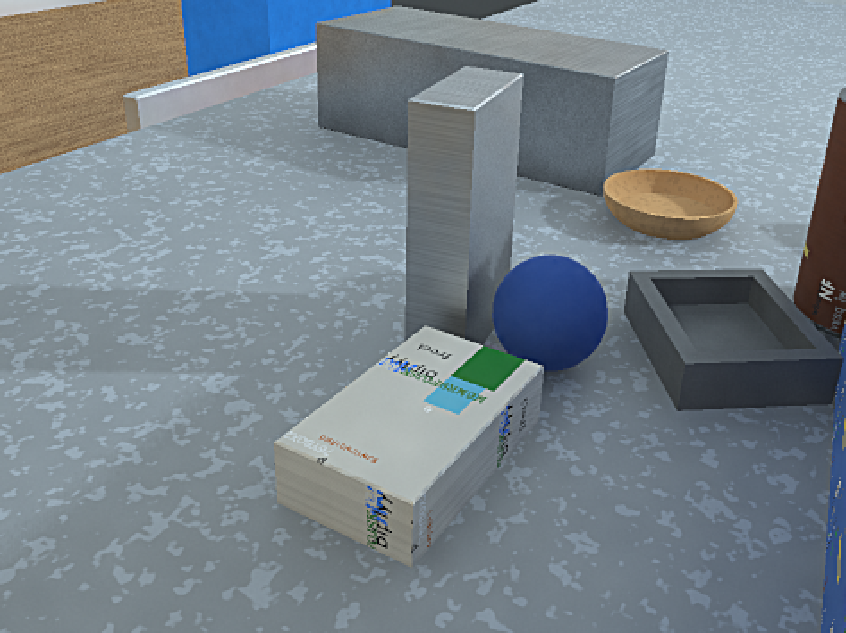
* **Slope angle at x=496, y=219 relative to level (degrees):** 90°
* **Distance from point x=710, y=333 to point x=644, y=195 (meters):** 0.19m
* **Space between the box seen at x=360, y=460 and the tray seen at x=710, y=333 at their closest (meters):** 0.06m
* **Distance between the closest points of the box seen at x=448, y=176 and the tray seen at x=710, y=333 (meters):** 0.06m
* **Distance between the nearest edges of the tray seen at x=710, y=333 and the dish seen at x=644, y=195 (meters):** 0.08m
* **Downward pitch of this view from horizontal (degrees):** 30°
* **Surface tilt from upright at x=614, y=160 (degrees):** 0°
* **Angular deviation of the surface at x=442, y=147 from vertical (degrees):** 0°
